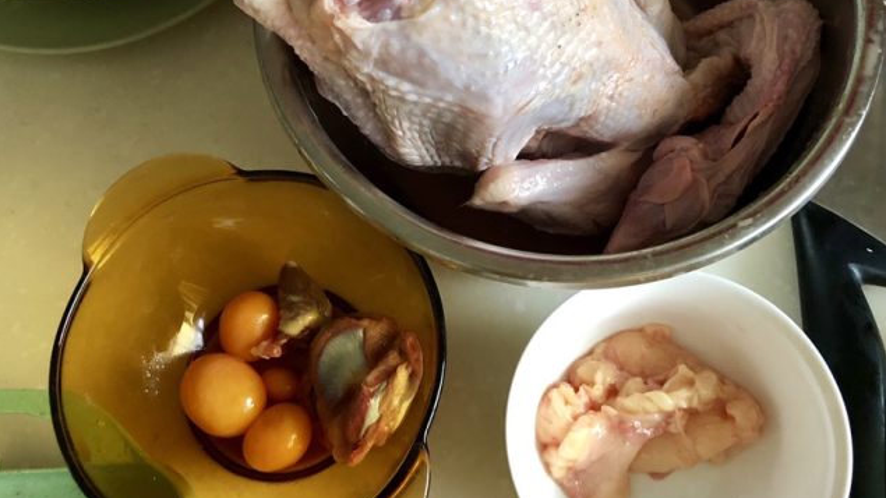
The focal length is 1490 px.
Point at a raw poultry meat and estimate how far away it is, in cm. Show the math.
Location: (639, 417)
Edge pixels: (539, 445), (742, 389)
Span in the image = sqrt((742 - 539)^2 + (445 - 389)^2) = 211 px
Physical span: about 7.5 cm
Depth = focal length * physical span / span in the image = 1490 * 7.5 / 211 = 53.0 cm
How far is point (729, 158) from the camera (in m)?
0.508
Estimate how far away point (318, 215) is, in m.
0.557
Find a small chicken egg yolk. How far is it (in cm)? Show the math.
Location: (222, 395)
Edge pixels: (186, 370), (256, 417)
Span in the image = sqrt((256 - 186)^2 + (417 - 370)^2) = 84 px
Physical span: about 3.0 cm
Depth = focal length * physical span / span in the image = 1490 * 3.0 / 84 = 53.2 cm
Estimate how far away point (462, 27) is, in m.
0.453
